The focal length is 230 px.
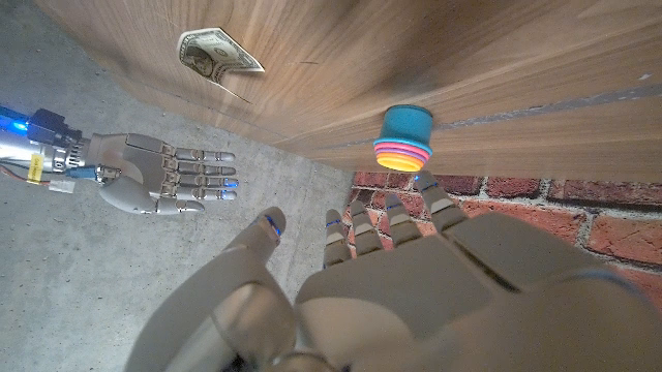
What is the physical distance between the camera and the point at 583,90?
184 mm

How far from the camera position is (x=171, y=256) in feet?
2.359

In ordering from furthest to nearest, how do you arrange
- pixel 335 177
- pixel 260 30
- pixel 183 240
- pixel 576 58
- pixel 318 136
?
pixel 335 177 → pixel 183 240 → pixel 318 136 → pixel 260 30 → pixel 576 58

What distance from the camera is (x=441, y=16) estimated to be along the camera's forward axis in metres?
0.152

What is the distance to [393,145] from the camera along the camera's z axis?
27.4 centimetres

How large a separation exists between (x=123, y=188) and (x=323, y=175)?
0.672 meters

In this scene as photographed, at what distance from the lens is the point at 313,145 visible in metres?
0.633

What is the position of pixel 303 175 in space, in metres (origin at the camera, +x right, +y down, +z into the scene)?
(-0.087, -0.061, 0.895)

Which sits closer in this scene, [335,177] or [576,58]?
[576,58]

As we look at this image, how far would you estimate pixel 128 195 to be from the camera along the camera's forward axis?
0.316 meters

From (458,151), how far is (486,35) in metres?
0.263

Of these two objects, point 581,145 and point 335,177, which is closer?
point 581,145

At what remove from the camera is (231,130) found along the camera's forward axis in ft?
2.438

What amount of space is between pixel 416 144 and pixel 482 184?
1.129 feet

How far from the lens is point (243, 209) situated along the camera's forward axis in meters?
0.808

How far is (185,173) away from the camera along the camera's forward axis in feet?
1.313

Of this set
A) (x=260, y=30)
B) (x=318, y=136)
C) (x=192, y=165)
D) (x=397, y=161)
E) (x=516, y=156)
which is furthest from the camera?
(x=318, y=136)

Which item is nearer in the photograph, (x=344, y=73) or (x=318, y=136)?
(x=344, y=73)

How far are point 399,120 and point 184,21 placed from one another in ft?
0.812

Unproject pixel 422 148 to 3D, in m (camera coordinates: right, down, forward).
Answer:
(0.114, -0.047, 0.271)

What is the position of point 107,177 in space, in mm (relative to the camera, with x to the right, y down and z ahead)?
(-302, -19, 318)

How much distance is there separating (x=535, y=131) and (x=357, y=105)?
0.690 feet

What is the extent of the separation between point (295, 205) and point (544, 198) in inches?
27.38
